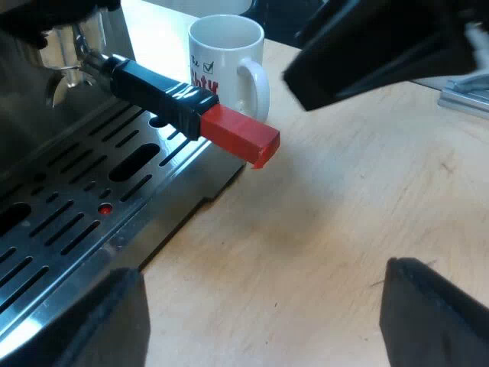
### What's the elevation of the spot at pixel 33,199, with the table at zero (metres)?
0.056m

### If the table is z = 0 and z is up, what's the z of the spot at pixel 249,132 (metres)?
0.158m

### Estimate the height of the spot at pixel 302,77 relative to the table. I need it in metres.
0.213m

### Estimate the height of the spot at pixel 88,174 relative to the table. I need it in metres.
0.057m

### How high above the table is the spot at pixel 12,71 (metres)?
0.133m

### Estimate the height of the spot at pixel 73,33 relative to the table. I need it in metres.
0.178m

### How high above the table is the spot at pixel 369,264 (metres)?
0.000m

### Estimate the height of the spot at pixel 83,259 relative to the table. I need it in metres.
0.055m

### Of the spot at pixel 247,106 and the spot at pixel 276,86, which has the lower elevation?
The spot at pixel 276,86

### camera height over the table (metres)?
0.320m

